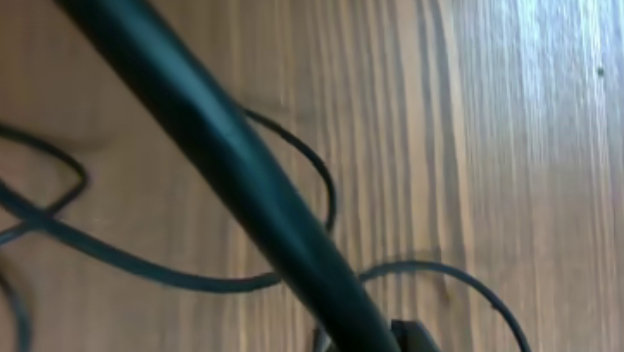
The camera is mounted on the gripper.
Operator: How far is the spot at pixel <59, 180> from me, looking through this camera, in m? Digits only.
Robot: 0.342
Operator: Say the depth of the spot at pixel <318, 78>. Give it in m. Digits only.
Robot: 0.352
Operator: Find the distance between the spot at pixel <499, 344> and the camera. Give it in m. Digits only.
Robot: 0.343
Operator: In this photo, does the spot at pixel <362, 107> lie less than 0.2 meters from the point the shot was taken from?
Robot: no
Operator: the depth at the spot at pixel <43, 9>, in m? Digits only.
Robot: 0.348
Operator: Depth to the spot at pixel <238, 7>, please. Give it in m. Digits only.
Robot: 0.354
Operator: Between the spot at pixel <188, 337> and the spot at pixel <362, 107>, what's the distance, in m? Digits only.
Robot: 0.170
